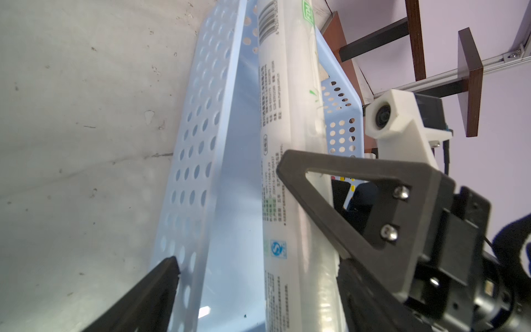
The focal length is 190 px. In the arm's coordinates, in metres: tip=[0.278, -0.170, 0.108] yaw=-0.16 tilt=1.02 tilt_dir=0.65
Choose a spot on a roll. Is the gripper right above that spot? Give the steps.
Roll: pixel (287, 115)
Spot straight below the gripper: (180, 243)
Offset right in the image: about 0.019 m
Offset up in the image: about 0.083 m
Image right, in the arm's axes = (cos(yaw), sin(yaw)) = (cos(-0.16), sin(-0.16)) = (0.987, -0.159)
Image up, in the arm's axes = (-sin(yaw), cos(yaw)) = (0.159, 0.987)
Move = offset right * image right + offset up * image up = 0.019 * (0.987, -0.159) + 0.083 * (0.159, 0.987) = (0.032, 0.079) m
Goal = tip + move = (0.278, -0.170) + (0.032, 0.079) = (0.310, -0.091) m
Distance to move = sqrt(0.032^2 + 0.079^2) = 0.085 m
Lined up (within 0.02 m)? 0.085 >= 0.02, so no
